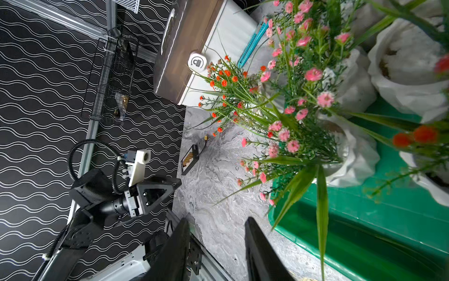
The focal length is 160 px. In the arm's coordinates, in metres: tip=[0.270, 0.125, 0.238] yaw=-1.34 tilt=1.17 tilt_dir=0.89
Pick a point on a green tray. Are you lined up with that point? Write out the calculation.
Green tray: pixel (389, 234)
Going straight down, the gripper lands at: (354, 214)
Offset right in the image ≈ 0.029 m
Offset up in the image ≈ -0.019 m
Image right, in the arm's axes = (cos(yaw), sin(yaw)) = (cos(-1.34), sin(-1.34)) = (0.229, -0.973)
Image up, in the arm's axes = (-sin(yaw), cos(yaw)) = (0.973, 0.229)
Move = offset right × image right + offset up × image up = 0.029 × (0.229, -0.973) + (-0.019) × (0.973, 0.229) = (-0.012, -0.033) m
Target = tip + move = (0.270, 0.125) + (-0.012, -0.033) = (0.258, 0.092) m
Distance to move = √((-0.012)² + (-0.033)²) = 0.035 m
Lined up (within 0.02 m)? 0.035 ≥ 0.02, so no
